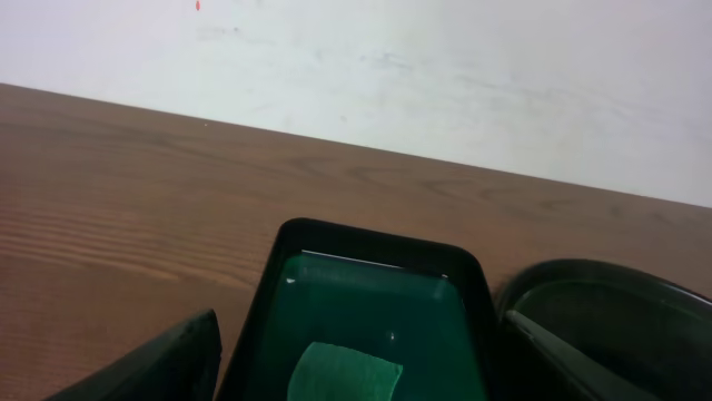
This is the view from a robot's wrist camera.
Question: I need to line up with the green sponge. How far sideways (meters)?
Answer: left by 0.010

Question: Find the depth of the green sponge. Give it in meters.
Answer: 0.229

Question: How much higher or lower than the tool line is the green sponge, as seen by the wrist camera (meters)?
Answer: down by 0.128

